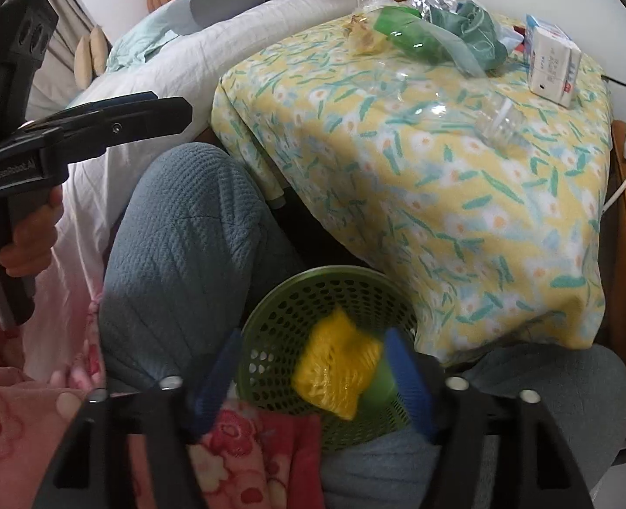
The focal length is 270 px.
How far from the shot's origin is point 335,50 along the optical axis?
229 mm

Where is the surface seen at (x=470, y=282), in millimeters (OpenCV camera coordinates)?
(110, 19, 165)

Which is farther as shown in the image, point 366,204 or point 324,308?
point 324,308

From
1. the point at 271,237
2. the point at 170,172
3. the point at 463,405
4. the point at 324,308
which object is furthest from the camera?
the point at 324,308

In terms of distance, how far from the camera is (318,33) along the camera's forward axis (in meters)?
0.268

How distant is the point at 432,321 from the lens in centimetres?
23.2

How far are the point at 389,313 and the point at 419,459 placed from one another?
10.81 inches

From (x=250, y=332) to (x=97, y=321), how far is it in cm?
20.2

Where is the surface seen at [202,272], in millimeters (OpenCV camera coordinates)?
(-113, 18, 261)

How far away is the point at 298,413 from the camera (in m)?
0.396

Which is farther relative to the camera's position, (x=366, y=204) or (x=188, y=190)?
(x=188, y=190)

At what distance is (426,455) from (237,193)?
0.305 meters

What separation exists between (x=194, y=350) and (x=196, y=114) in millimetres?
291

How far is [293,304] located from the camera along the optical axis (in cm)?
39.6

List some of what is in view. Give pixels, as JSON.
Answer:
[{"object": "green mesh bin", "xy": [270, 307]}, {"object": "yellow foam net", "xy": [336, 368]}]

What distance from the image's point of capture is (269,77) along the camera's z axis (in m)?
0.226

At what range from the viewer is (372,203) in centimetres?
21.4

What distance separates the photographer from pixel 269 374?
1.272 ft
